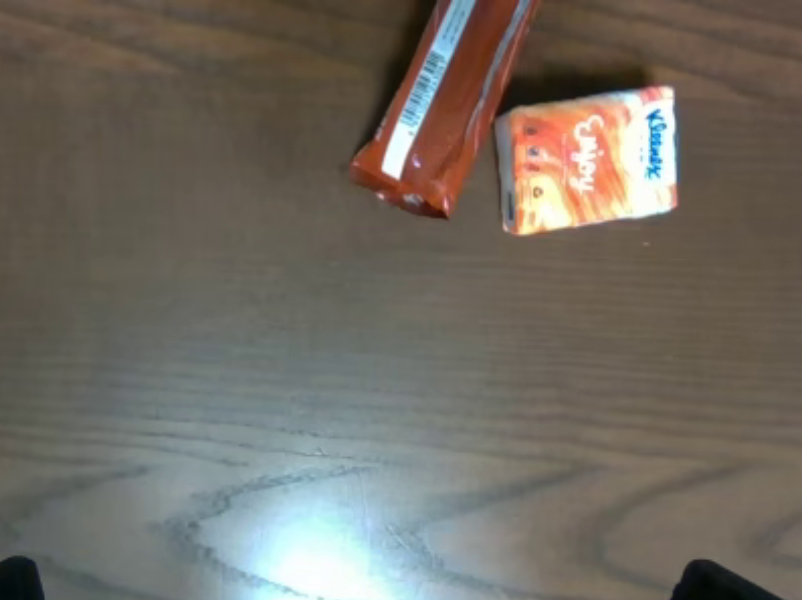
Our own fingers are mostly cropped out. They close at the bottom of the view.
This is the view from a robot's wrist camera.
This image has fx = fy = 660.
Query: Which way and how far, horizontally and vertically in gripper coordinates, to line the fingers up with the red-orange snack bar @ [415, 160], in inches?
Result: right: 1.0 in / up: 1.1 in
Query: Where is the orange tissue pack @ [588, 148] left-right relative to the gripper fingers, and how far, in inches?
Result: right: 3.9 in
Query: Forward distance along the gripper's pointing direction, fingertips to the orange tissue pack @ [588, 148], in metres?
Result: approximately 0.219 m
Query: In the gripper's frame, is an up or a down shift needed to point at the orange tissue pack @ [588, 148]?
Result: up
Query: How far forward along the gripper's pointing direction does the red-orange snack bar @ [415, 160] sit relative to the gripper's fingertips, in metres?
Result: approximately 0.222 m
